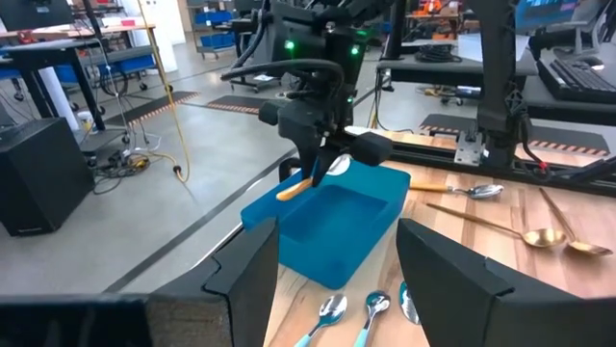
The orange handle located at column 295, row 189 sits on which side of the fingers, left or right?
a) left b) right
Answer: a
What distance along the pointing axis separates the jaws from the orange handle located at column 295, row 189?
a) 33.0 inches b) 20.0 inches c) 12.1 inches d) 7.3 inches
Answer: c
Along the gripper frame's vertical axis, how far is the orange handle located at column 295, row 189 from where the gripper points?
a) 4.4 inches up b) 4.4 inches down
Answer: b
